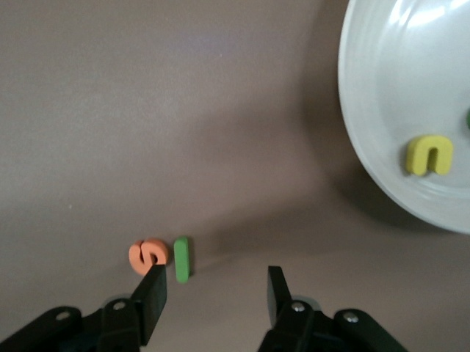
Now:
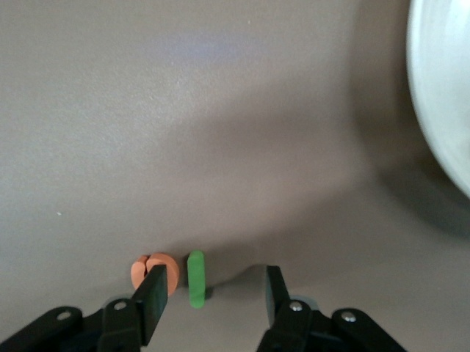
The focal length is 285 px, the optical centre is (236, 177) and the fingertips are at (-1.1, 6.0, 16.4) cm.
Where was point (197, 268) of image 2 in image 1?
[183, 250]
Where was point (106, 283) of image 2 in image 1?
[107, 265]
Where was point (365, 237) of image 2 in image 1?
[322, 229]
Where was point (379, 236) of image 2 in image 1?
[333, 228]
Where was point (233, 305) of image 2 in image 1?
[213, 280]
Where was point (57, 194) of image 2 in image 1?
[69, 190]
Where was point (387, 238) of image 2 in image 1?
[339, 230]
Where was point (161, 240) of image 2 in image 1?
[153, 228]
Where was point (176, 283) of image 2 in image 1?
[165, 263]
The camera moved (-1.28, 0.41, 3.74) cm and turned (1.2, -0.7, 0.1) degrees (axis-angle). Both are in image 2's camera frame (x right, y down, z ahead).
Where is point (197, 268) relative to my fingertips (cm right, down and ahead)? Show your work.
Same point in image 1: (183, 250)
Lens distortion: small
Without the rotation = (183, 250) rotated by (-1.2, 0.7, -0.1) degrees = (186, 256)
Shift in y = 256 − 268 = -12 px
Pixels from centre = 256 − 177 = 79 px
Depth = (focal length × move down − pixels from centre × move ahead) / shift = (285 × 0.41 − 79 × 3.74) / (-12) = (116.85 − 295.46) / (-12) = -178.61 / (-12) = 14.9 cm
Right of the camera = (x − centre x) × depth / focal length = (197 − 236) × 14.9 / 285 = -2.0 cm
Down from the camera = (y − centre y) × depth / focal length = (268 − 177) × 14.9 / 285 = 4.8 cm
From the fingertips = (right, down, depth) − fingertips = (-2.0, 4.8, 14.9) − (-1.1, 6.0, 16.4) = (-0.9, -1.2, -1.5) cm
Between the fingers? maybe
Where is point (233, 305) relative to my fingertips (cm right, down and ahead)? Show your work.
Same point in image 1: (213, 280)
Lens distortion: small
Without the rotation = (213, 280) rotated by (-1.2, 0.7, -0.1) degrees = (217, 287)
Shift in y = 287 − 305 = -18 px
Pixels from centre = 287 − 177 = 110 px
Depth = (focal length × move down − pixels from centre × move ahead) / shift = (285 × 0.41 − 110 × 3.74) / (-18) = (116.85 − 411.4) / (-18) = -294.55 / (-18) = 16.4 cm
Right of the camera = (x − centre x) × depth / focal length = (233 − 236) × 16.4 / 285 = -0.2 cm
Down from the camera = (y − centre y) × depth / focal length = (305 − 177) × 16.4 / 285 = 7.4 cm
From the fingertips = (right, down, depth) − fingertips = (-0.2, 7.4, 16.4) − (-1.1, 6.0, 16.4) = (0.9, 1.4, 0.0) cm
Between the fingers? maybe
